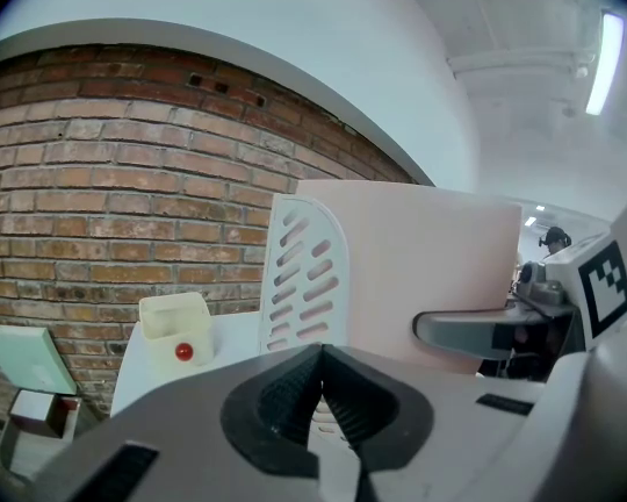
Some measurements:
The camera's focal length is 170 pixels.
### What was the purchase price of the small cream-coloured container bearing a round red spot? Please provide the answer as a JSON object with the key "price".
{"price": "cannot be determined from the photo"}

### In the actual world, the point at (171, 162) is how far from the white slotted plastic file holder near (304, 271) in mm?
446 mm or so.

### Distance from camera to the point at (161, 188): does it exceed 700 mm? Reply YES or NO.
NO.

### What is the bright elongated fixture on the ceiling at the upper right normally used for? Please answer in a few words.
Lighting the room

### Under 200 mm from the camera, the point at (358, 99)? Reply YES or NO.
NO.

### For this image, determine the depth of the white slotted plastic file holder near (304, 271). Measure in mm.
176 mm.

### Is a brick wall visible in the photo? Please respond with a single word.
Yes

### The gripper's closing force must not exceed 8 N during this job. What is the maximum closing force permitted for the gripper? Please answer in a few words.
8 N

